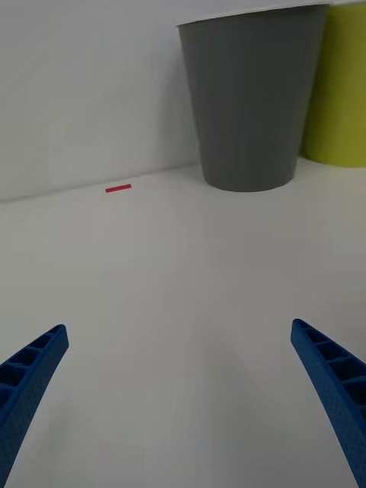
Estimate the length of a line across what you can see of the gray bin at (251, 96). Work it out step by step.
True size ≈ 22.8 cm
Opposite edges: (253, 9), (267, 190)
Size in pixels = √((267 - 253)² + (190 - 9)²) = 182 px
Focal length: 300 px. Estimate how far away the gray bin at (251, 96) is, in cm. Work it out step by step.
Depth = focal length × true size / size in pixels = 300 × 22.8 / 182 = 37.6 cm
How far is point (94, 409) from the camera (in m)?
0.203
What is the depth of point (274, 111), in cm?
39.6
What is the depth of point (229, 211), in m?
0.420
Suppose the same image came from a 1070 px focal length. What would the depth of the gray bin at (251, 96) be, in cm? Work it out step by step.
Depth = focal length × true size / size in pixels = 1070 × 22.8 / 182 = 134.0 cm
